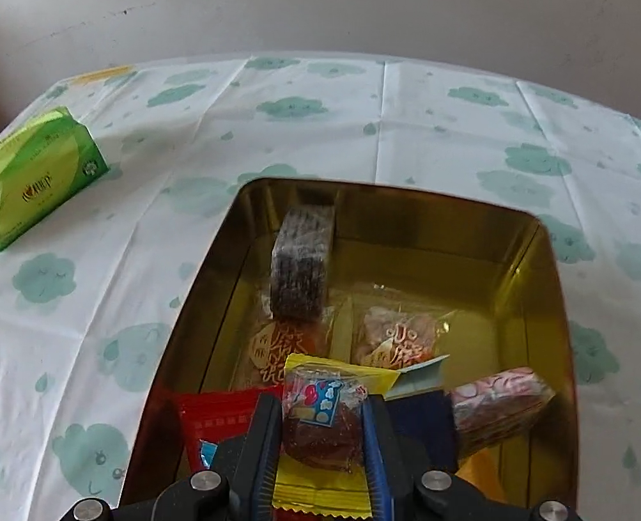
* **tissue pack (x, y):** column 38, row 179
* **deeper of the point at column 567, row 149 and the point at column 405, row 358:** point at column 567, row 149
* **closest between the point at column 436, row 383 and the point at column 592, row 170:** point at column 436, row 383
* **big tin position in the image:** column 549, row 282
